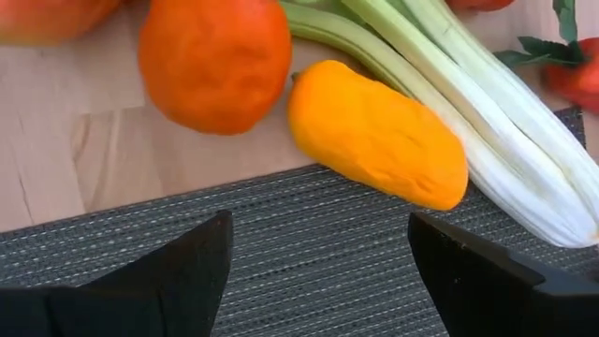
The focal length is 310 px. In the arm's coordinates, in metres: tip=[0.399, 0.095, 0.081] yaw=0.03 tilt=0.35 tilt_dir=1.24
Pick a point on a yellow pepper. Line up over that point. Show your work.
Yellow pepper: pixel (374, 132)
Spot straight below the gripper: (295, 194)
Gap right in the picture ~ 0.036 m
Gap up in the picture ~ 0.036 m
Picture right, in the arm's axes = (cos(yaw), sin(yaw)) = (cos(0.03), sin(0.03)) = (1.000, 0.030)
Picture up, in the arm's axes = (-sin(yaw), cos(yaw)) = (-0.030, 1.000)
Move = gap right * picture right + gap up * picture up = 0.036 * (1.000, 0.030) + 0.036 * (-0.030, 1.000) = (0.035, 0.037) m
Goal = tip + move = (0.399, 0.095) + (0.035, 0.037) = (0.434, 0.132) m
Distance to move = sqrt(0.035**2 + 0.037**2) = 0.051 m
Already lined up (within 0.02 m)? 0.051 >= 0.02, so no
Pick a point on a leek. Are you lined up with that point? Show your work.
Leek: pixel (468, 123)
Spot straight below the gripper: (295, 194)
Gap right in the picture ~ 0.105 m
Gap up in the picture ~ 0.045 m
Picture right, in the arm's axes = (cos(yaw), sin(yaw)) = (cos(0.03), sin(0.03)) = (1.000, 0.030)
Picture up, in the arm's axes = (-sin(yaw), cos(yaw)) = (-0.030, 1.000)
Move = gap right * picture right + gap up * picture up = 0.105 * (1.000, 0.030) + 0.045 * (-0.030, 1.000) = (0.104, 0.048) m
Goal = tip + move = (0.399, 0.095) + (0.104, 0.048) = (0.503, 0.143) m
Distance to move = sqrt(0.104**2 + 0.048**2) = 0.115 m
Lined up (within 0.02 m)? 0.115 >= 0.02, so no
